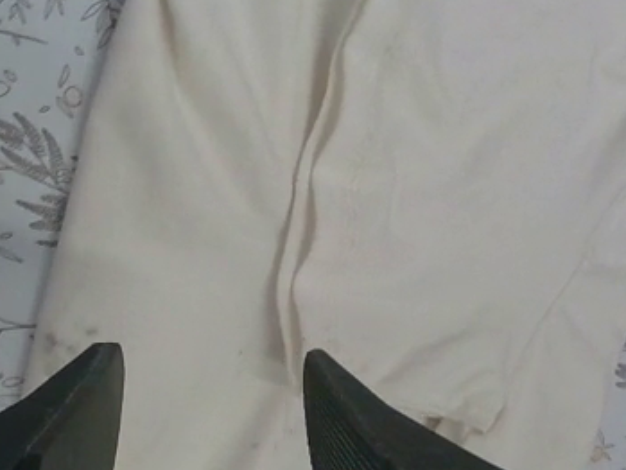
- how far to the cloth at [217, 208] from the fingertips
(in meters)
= 0.103
